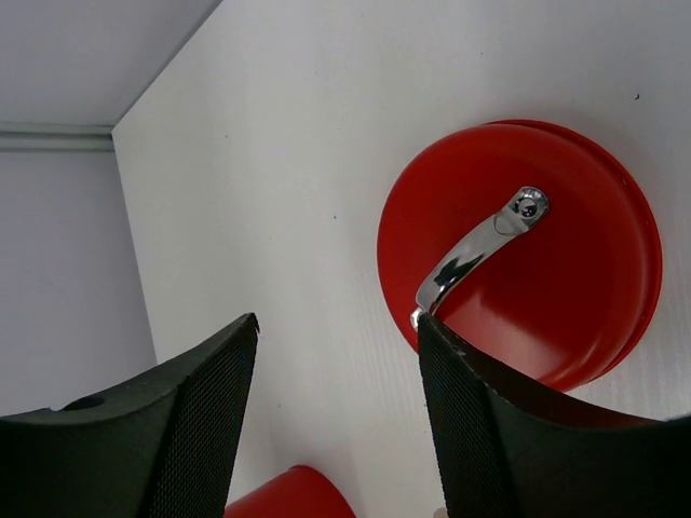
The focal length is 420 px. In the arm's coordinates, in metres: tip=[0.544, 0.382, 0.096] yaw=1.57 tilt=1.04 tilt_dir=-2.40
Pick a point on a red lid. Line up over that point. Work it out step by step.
Red lid: at (561, 292)
Going straight down, the gripper lands at: (417, 298)
Offset right in the image ≈ 0.057 m
Offset up in the image ≈ 0.013 m
Image right, in the arm's axes = (cos(yaw), sin(yaw)) = (cos(1.57), sin(1.57)) = (0.001, 1.000)
Image up, in the arm's axes = (-sin(yaw), cos(yaw)) = (-1.000, 0.001)
Move = offset right · image right + offset up · image up = 0.057 · (0.001, 1.000) + 0.013 · (-1.000, 0.001) = (-0.013, 0.057) m
Goal = tip + move = (0.544, 0.382) + (-0.013, 0.057) = (0.531, 0.439) m
Length of the move = √((-0.013)² + 0.057²) = 0.058 m
Lined up before moving (within 0.02 m)? 0.058 ≥ 0.02, so no
